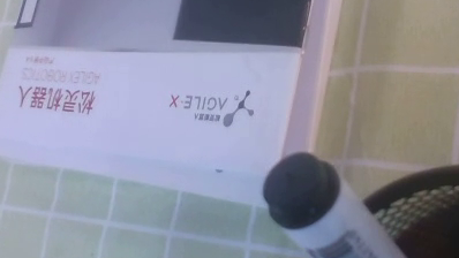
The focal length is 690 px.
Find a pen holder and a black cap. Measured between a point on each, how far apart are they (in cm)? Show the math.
Pen holder: at (423, 209), depth ≈ 17.3 cm
Black cap: at (302, 183), depth ≈ 13.4 cm
Offset in the image plane ≈ 3.2 cm
Depth offset = 17.3 - 13.4 = 3.9 cm
Total distance = √(offset in the image plane² + depth offset²) = √(3.2² + 3.9²) = 5.0 cm
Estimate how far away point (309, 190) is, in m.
0.13
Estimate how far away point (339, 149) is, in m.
0.29
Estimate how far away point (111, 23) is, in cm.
36.1
